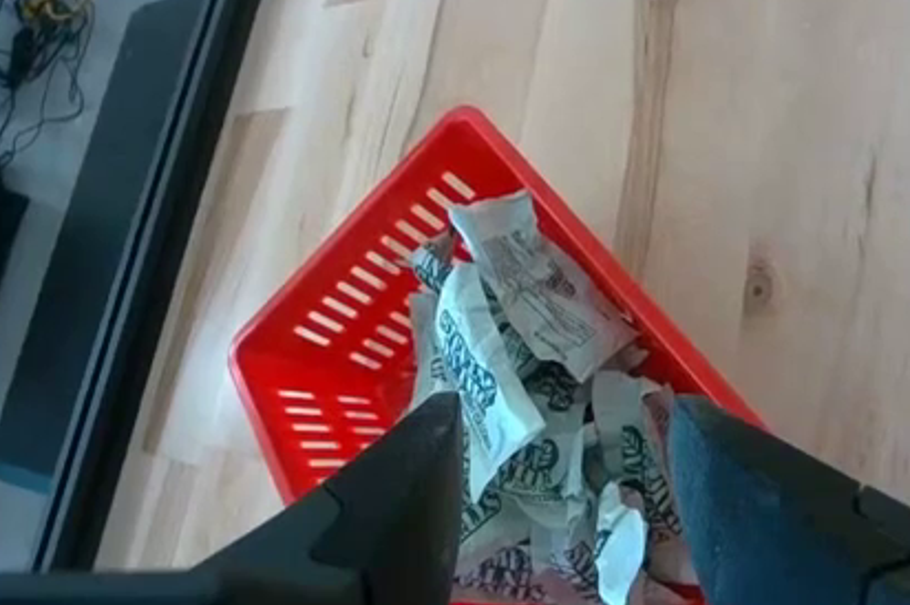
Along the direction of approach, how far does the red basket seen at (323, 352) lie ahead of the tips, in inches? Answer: 5.0in
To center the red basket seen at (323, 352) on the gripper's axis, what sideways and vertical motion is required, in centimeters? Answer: 7.2cm left / 4.4cm down
